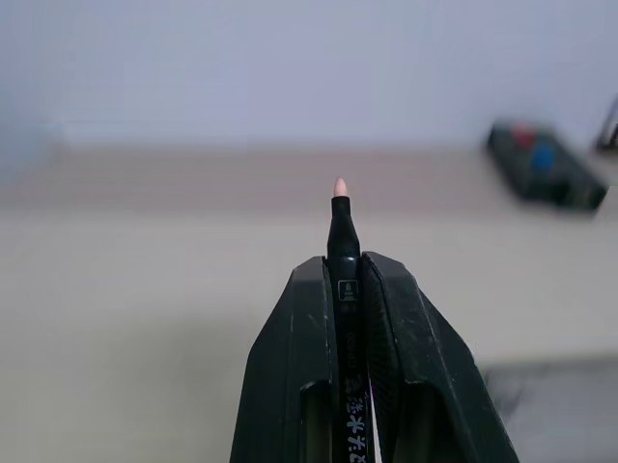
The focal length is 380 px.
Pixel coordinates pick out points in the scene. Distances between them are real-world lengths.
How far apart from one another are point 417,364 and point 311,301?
0.075ft

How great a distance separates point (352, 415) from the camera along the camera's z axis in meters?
0.076

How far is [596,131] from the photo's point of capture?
1.975 feet

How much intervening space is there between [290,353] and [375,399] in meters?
0.021

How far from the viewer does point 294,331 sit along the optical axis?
0.217 ft

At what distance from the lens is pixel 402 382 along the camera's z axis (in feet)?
0.190

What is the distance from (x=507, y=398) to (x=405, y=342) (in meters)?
0.238

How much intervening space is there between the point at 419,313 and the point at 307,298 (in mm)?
21

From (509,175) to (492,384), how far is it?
1.081 feet

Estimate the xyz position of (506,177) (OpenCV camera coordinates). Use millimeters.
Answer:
(268, -75, 510)

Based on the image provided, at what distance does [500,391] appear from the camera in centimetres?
25.3

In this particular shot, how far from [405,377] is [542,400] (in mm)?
252

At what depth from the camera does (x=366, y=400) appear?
7.7 centimetres

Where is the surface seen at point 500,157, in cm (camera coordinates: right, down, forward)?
(26.9, -10.6, 52.8)

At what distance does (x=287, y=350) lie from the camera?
6.3 cm

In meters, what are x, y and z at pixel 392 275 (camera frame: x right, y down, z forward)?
(0.018, 0.009, 0.080)

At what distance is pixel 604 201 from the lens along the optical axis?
0.467 m

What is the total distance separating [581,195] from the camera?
43.3 centimetres
